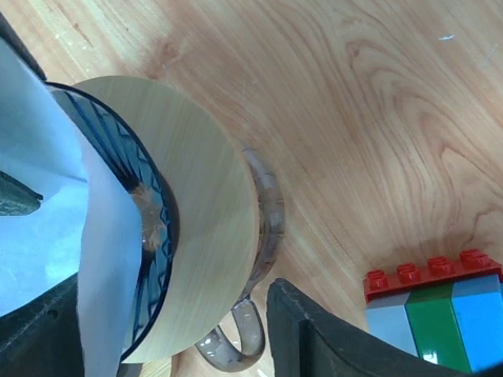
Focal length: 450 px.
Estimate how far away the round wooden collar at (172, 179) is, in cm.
17.7
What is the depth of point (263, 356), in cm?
28.6
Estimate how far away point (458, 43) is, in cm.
23.5
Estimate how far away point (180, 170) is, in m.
0.176
